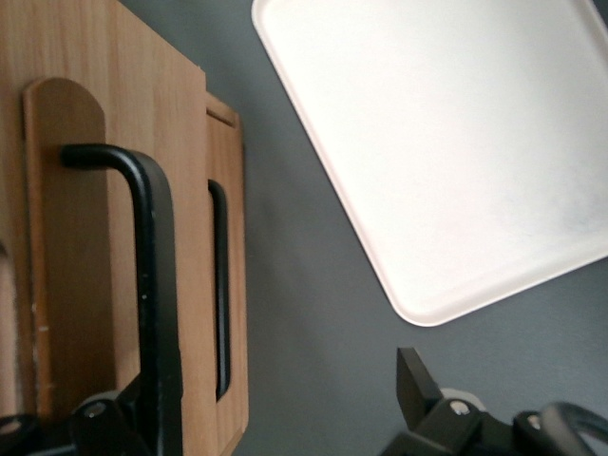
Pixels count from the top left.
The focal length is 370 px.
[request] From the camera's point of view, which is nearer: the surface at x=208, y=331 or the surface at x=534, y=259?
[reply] the surface at x=208, y=331
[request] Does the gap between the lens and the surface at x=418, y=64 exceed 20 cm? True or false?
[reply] true
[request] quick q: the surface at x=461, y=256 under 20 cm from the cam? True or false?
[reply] false
